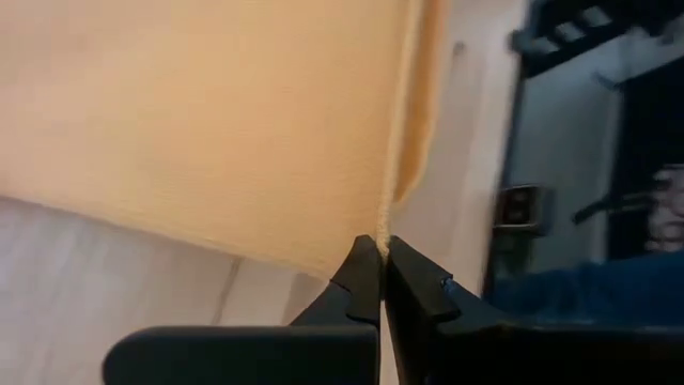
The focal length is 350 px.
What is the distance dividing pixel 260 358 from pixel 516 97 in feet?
1.516

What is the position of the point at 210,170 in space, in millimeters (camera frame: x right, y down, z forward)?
(-79, -15, 203)

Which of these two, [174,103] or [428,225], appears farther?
[428,225]

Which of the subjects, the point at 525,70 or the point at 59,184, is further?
the point at 525,70

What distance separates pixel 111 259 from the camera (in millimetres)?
218

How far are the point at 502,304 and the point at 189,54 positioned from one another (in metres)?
0.346

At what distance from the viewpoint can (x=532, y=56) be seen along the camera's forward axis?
0.446m

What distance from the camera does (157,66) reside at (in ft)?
0.697

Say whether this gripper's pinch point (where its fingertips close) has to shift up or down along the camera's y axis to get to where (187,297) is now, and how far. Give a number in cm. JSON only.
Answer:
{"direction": "down", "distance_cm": 5.0}

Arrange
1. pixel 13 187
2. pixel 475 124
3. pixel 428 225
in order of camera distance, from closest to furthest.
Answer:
1. pixel 13 187
2. pixel 428 225
3. pixel 475 124

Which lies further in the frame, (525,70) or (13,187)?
(525,70)

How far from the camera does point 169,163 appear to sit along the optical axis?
20.2 centimetres

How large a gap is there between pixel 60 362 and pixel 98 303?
0.116 ft

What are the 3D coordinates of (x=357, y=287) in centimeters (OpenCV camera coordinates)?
(0.3, 1.9, 7.0)

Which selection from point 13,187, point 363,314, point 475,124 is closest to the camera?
point 363,314

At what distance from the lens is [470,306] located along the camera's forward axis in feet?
0.207

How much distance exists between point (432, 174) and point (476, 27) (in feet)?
0.664

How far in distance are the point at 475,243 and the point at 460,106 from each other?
14.7cm

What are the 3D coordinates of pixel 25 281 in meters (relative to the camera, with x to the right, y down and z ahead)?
(-0.185, 0.050, 0.198)

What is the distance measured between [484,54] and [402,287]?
1.344 ft

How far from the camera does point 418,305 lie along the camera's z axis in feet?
0.213

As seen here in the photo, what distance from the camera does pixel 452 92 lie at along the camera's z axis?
37.2 centimetres

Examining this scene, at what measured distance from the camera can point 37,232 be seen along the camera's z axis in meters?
0.204

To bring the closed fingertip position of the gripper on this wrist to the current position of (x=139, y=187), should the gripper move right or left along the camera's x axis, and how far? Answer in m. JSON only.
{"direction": "left", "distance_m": 0.129}

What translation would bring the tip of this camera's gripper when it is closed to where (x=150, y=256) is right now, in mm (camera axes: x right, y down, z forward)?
(-139, 21, 118)

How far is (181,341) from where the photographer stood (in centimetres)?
3.5

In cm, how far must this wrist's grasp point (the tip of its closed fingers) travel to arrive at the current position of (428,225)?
23.1
